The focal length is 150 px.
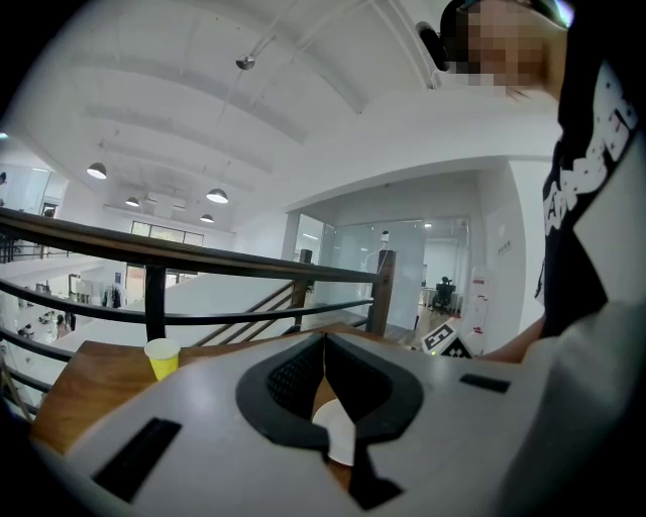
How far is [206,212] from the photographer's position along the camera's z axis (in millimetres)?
4885

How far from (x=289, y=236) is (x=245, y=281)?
1822 millimetres

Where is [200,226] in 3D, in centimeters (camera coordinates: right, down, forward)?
(-499.2, -124.2, 517.3)

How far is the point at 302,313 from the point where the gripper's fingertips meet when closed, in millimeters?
670

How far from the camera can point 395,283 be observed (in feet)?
10.698

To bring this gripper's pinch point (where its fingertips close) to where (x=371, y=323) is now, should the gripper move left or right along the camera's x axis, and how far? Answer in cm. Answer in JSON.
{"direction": "right", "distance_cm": 46.1}

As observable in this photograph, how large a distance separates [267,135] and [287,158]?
0.757 m

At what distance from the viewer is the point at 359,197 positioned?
352.0 cm

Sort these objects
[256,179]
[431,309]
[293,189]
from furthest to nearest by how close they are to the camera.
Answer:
[256,179]
[431,309]
[293,189]

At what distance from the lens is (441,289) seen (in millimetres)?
2917

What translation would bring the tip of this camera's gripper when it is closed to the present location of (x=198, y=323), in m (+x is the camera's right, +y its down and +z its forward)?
(-0.427, 0.171, 0.294)

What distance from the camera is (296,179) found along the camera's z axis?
2973mm

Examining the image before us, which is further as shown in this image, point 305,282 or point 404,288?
point 404,288

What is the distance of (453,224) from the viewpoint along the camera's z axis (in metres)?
2.704

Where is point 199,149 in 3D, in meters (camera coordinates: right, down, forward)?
(-3.144, -2.736, 2.750)

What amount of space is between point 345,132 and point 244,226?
4.633 metres

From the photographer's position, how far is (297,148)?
3.096 metres

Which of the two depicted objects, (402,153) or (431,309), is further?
(431,309)

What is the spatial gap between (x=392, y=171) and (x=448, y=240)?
2.489 meters

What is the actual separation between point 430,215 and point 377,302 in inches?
101.01

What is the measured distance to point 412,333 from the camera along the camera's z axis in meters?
2.603

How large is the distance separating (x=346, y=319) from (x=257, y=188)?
4627 mm

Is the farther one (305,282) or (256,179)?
(256,179)

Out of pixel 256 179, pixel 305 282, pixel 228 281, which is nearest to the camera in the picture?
pixel 228 281

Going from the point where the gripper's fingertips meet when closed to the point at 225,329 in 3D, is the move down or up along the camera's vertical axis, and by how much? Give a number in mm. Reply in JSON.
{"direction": "down", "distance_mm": 844}

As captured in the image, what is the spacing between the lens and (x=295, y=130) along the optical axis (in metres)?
2.712

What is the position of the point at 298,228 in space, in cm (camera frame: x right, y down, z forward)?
(-61.2, -71.0, 373.0)
